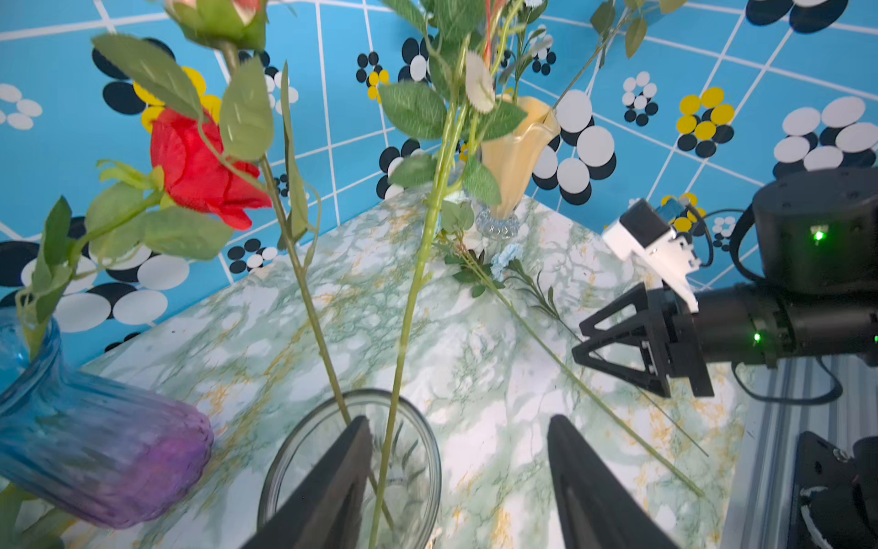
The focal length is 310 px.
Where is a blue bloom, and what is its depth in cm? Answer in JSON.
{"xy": [513, 250], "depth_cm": 53.6}
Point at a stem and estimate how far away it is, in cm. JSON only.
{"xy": [486, 281], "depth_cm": 52.7}
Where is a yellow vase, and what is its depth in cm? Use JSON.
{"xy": [510, 155], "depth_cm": 47.7}
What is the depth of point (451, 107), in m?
0.161
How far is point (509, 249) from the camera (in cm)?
53.1
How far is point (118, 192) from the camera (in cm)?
19.8
